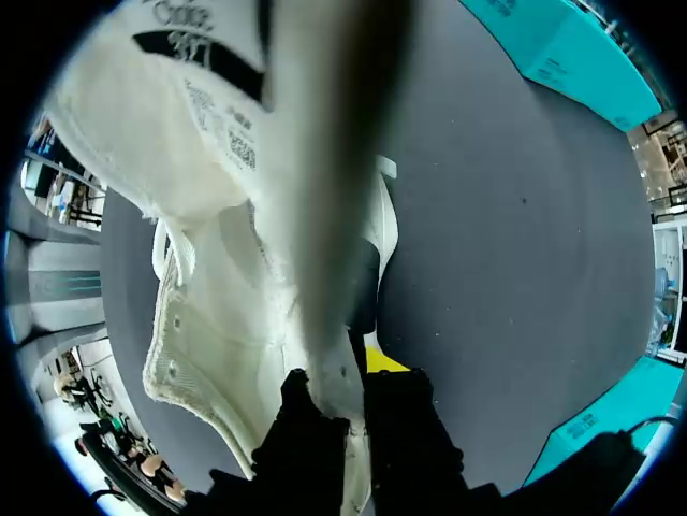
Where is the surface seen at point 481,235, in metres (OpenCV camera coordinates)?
(0.089, -0.021, 0.146)

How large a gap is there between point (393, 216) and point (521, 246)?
105mm

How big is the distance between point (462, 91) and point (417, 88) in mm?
44

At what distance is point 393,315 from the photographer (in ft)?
0.50

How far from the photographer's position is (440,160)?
0.15 meters

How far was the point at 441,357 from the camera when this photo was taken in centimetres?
14.8

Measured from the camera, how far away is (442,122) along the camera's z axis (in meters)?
0.15

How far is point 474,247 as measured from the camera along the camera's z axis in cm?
14.6

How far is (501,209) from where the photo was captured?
5.69 inches

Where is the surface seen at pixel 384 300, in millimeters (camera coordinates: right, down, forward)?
(18, 24, 152)

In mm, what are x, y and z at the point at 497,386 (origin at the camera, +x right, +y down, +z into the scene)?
(117, 102, 143)

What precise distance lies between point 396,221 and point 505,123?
147 mm

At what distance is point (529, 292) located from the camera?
142 mm

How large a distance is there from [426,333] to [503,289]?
6.9cm

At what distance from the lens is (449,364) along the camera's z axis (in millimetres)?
147

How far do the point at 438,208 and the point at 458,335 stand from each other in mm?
93

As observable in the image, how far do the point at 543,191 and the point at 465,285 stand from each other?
0.12 m

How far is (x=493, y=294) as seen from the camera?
0.476 ft
